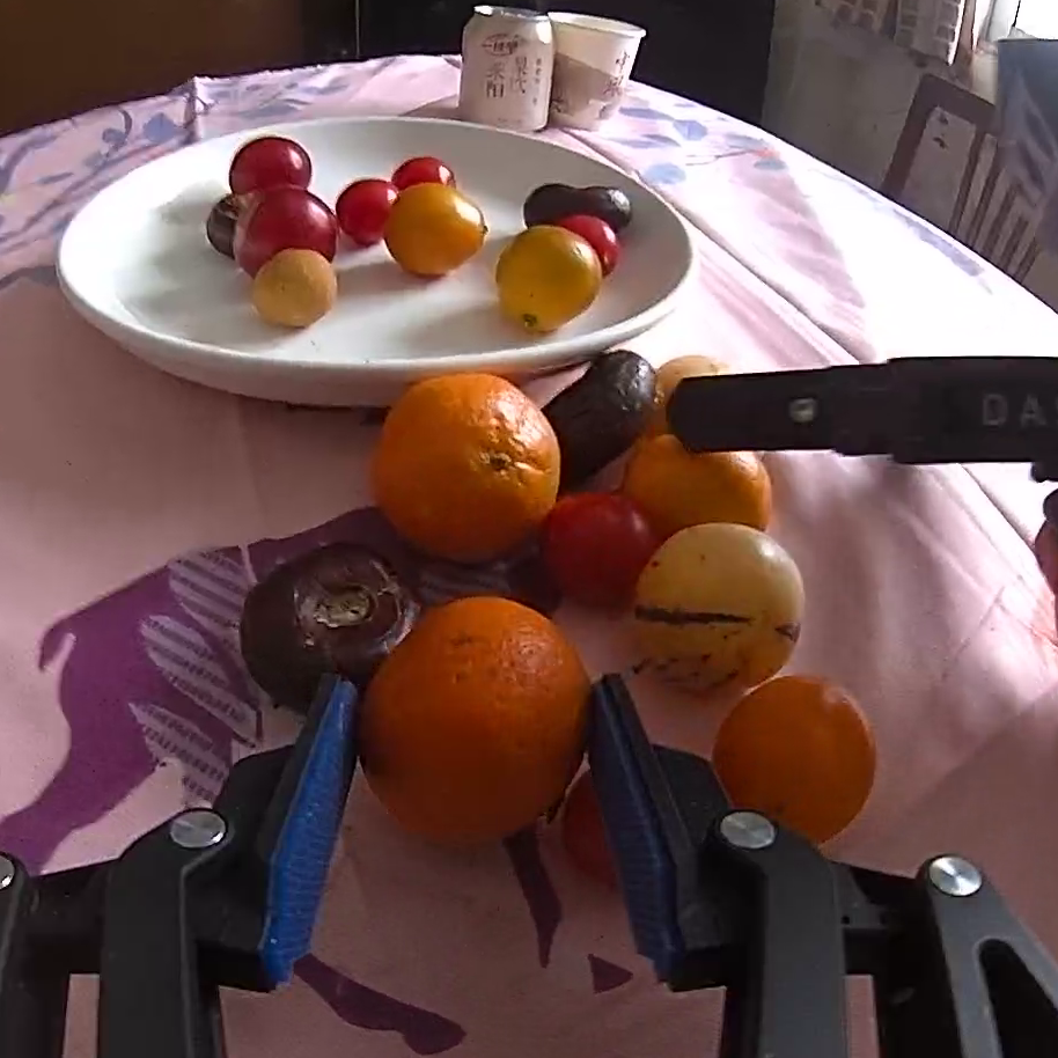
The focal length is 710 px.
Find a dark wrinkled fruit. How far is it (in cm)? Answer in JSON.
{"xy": [330, 616], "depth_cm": 14.9}
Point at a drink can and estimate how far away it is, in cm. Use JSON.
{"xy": [506, 68], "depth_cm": 41.0}
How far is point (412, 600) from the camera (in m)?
0.16
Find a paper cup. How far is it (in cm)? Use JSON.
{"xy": [596, 66], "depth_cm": 42.6}
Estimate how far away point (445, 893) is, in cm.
12.8
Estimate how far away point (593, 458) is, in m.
0.19
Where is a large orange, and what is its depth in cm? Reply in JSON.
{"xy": [469, 766], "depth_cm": 10.5}
